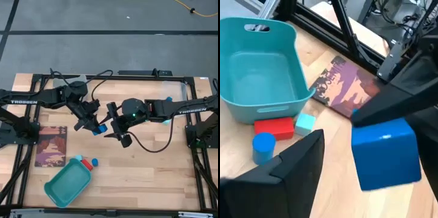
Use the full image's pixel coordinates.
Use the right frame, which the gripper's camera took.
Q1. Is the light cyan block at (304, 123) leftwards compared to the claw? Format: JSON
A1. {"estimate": true}

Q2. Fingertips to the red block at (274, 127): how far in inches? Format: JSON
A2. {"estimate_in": 10.0}

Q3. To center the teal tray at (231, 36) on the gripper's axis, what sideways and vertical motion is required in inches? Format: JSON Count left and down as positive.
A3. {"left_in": 9.5, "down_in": -2.0}

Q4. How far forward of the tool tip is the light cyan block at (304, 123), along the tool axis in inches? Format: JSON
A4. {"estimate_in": 8.6}

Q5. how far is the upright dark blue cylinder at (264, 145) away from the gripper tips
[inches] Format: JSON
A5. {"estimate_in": 8.8}

